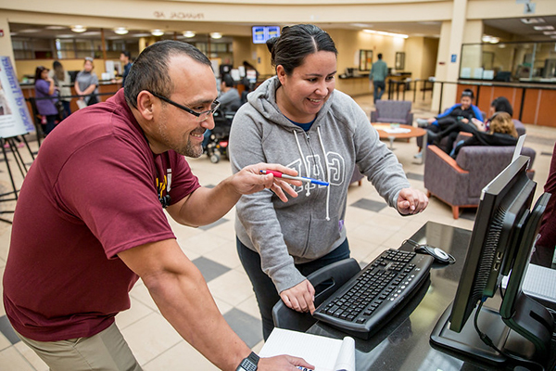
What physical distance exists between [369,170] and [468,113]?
513cm

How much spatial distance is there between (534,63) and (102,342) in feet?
37.8

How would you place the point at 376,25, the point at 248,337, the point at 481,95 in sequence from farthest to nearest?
the point at 376,25, the point at 481,95, the point at 248,337

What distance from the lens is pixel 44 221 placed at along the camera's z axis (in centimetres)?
93

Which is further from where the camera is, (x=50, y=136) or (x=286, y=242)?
(x=286, y=242)

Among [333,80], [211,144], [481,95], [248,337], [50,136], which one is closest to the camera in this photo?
[50,136]

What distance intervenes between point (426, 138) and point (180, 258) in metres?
5.71

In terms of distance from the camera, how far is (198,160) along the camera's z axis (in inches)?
260

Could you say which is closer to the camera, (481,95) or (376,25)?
(481,95)

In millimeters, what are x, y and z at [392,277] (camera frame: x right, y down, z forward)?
(366, 295, 1295)

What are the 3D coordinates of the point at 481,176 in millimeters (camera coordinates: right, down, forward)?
(2008, -87, 3992)

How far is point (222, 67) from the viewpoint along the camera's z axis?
873cm

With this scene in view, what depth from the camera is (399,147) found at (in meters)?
7.34

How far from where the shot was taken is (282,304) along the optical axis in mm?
1248

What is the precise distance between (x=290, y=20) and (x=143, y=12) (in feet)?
14.4

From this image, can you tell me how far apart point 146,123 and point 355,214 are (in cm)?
346

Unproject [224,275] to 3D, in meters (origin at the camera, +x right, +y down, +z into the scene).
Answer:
(-0.40, 0.67, 3.03)

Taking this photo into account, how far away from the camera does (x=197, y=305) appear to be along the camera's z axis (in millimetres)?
842

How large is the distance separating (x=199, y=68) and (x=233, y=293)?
2072mm

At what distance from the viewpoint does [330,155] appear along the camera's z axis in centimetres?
145

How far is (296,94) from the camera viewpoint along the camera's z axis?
1.32 meters

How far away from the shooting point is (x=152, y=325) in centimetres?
244
